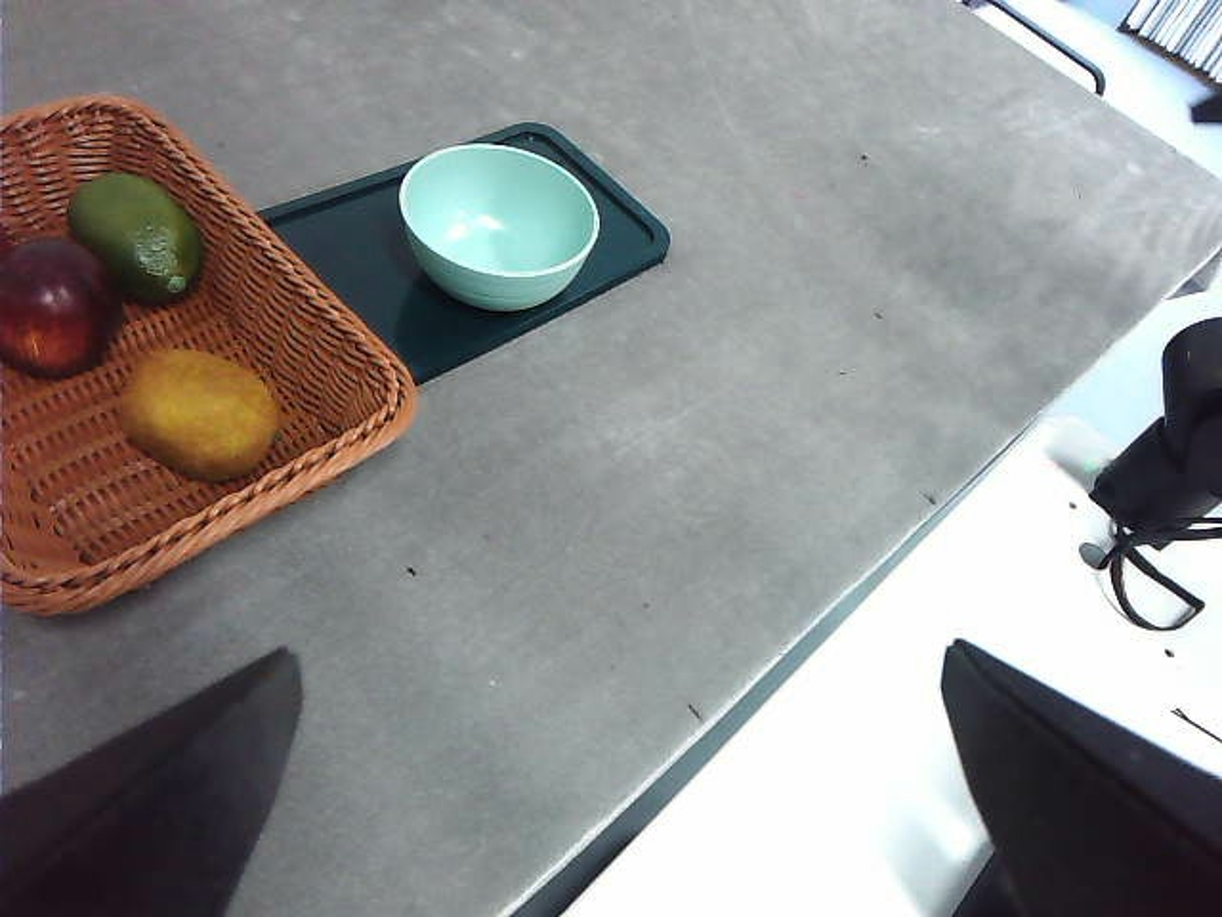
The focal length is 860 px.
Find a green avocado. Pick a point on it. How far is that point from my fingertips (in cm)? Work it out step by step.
Where the fingertips would meet: at (632, 667), depth ~ 12.3 cm
Green avocado: at (125, 218), depth ~ 44.9 cm
Ahead = object depth - fingertip depth = 44.9 - 12.3 = 32.6 cm
Right of the fingertips ~ -25.8 cm
Down from the fingertips ~ -15.4 cm
Straight-line distance = sqrt(ahead**2 + right**2 + down**2) = sqrt(32.6**2 + (-25.8)**2 + (-15.4)**2) = 44.3 cm
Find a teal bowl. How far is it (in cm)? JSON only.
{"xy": [503, 228], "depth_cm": 58.7}
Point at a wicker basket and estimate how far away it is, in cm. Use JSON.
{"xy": [96, 516], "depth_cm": 41.1}
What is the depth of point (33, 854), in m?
0.075
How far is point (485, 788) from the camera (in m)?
0.388
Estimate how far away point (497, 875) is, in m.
0.369
